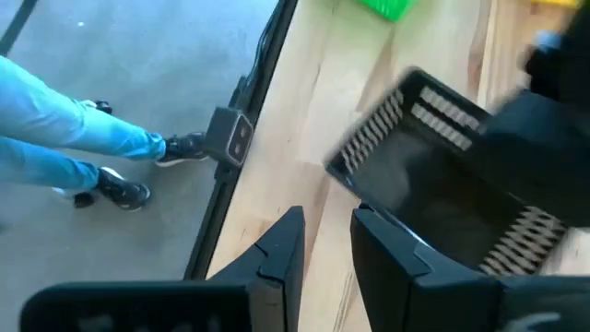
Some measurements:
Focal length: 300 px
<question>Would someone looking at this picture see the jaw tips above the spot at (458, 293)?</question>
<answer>yes</answer>
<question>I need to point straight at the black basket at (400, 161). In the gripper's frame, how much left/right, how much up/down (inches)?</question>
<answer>right by 3.6, down by 1.9</answer>
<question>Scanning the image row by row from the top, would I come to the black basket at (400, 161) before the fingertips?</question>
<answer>yes</answer>
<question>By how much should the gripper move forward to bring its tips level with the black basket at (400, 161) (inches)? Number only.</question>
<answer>7.8</answer>
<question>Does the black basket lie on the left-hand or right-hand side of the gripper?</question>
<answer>right</answer>
